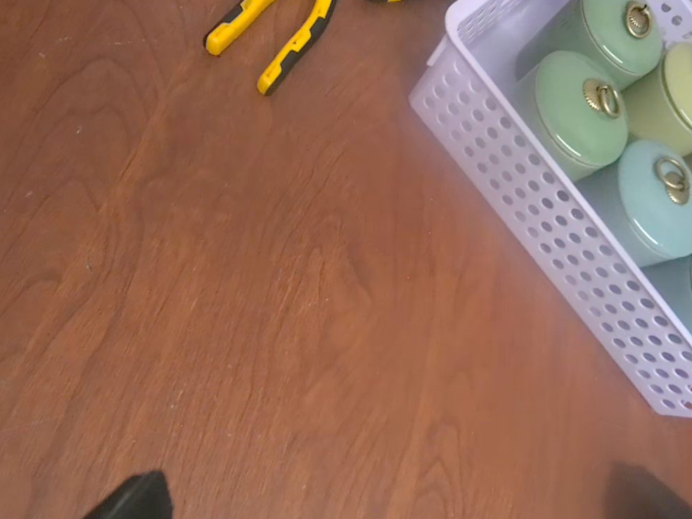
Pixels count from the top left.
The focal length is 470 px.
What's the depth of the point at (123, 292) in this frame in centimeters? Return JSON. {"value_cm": 27.3}
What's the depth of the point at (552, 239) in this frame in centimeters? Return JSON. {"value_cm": 33.5}
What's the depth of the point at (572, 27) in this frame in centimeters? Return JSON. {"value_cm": 33.1}
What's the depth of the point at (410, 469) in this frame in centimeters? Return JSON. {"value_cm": 30.3}
